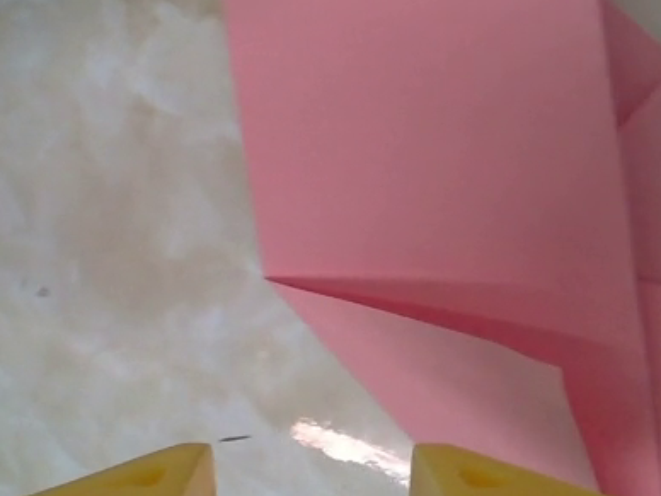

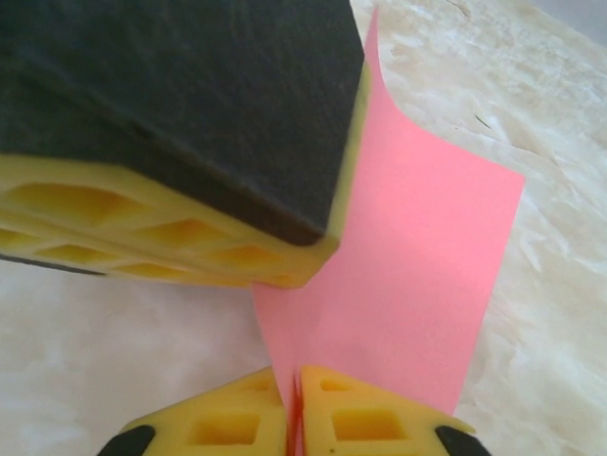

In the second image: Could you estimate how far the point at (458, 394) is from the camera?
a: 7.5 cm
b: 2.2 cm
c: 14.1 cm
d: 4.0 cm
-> c: 14.1 cm
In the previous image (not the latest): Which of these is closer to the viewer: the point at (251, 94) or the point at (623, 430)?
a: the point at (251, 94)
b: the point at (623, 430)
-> b: the point at (623, 430)
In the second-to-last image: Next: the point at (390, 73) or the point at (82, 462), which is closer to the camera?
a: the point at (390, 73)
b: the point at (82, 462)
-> a: the point at (390, 73)
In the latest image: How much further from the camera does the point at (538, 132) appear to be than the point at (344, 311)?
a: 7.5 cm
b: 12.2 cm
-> b: 12.2 cm
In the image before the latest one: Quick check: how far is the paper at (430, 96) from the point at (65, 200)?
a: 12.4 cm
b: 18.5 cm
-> a: 12.4 cm
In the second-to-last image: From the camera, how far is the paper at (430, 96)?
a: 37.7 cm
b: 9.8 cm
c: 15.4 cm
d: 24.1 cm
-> c: 15.4 cm
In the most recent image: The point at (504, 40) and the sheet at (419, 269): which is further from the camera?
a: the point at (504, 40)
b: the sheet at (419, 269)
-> a: the point at (504, 40)
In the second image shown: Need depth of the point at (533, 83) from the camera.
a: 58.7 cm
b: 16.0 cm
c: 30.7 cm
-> c: 30.7 cm
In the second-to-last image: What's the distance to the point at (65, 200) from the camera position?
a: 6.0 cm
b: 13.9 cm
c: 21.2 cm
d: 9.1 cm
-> c: 21.2 cm
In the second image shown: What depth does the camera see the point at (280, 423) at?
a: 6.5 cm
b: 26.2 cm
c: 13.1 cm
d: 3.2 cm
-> a: 6.5 cm
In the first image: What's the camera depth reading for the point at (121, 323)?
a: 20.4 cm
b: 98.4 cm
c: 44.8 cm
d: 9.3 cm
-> a: 20.4 cm
